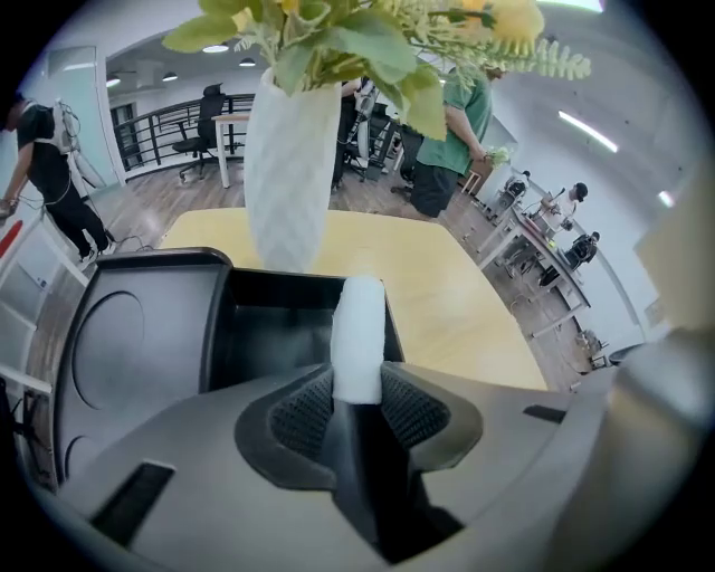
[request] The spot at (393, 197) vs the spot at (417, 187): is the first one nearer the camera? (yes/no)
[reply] No.
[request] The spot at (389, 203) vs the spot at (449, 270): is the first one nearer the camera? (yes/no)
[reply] No.
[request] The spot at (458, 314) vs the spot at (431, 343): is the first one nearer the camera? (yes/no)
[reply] No.
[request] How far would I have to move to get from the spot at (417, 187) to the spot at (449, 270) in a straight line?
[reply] 80.3 cm.
